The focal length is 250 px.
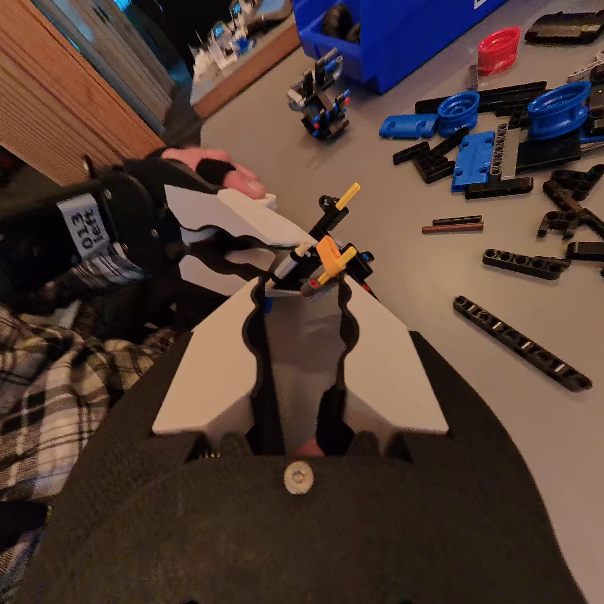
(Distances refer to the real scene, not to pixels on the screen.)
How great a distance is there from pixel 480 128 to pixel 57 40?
71.6 centimetres

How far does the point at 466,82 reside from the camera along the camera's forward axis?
252 mm

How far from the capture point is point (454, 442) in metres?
0.059

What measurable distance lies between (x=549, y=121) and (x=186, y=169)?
0.811ft

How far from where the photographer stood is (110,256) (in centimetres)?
29.4

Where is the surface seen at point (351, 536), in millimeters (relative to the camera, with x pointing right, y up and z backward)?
(8, -39, -42)

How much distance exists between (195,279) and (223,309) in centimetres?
10.1

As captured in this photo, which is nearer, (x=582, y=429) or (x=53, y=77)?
(x=582, y=429)

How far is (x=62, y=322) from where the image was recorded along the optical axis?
0.388 metres

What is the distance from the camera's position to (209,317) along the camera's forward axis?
98 mm

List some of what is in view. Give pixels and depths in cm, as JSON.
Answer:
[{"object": "grey desk", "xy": [408, 294], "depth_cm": 18.5}]

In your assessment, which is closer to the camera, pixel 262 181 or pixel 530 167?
pixel 530 167

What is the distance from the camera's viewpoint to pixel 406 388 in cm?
7.2

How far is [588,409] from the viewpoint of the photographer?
12.0 cm

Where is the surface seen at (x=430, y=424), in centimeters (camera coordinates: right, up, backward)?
(3.2, -3.1, -6.3)

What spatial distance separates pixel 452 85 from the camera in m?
0.261

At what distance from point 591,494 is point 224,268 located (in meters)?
0.222

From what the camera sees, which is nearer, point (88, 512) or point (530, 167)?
point (88, 512)
